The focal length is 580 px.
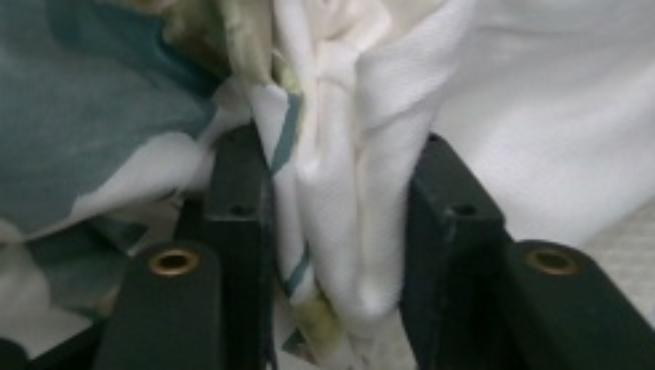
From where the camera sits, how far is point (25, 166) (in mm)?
72

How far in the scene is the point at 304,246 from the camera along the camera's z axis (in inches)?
3.28

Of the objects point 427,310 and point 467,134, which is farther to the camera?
point 467,134

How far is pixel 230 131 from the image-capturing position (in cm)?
8.5

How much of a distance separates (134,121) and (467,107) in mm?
59

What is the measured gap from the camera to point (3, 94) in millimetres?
69

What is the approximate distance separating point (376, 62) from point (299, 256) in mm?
30

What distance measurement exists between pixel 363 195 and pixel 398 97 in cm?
1.5

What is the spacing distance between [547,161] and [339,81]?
45 millimetres

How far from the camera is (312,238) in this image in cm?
8.2

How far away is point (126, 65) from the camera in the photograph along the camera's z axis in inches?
3.08

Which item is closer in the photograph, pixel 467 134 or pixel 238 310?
pixel 238 310

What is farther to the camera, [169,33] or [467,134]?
[467,134]

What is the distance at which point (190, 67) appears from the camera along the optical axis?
0.082 metres

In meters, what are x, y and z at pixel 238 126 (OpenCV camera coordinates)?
(-0.014, -0.009, 0.086)

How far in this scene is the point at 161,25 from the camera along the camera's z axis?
0.260 ft

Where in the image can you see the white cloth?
(501,30)

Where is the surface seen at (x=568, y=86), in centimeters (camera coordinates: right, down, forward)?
(4.3, -1.8, 10.8)
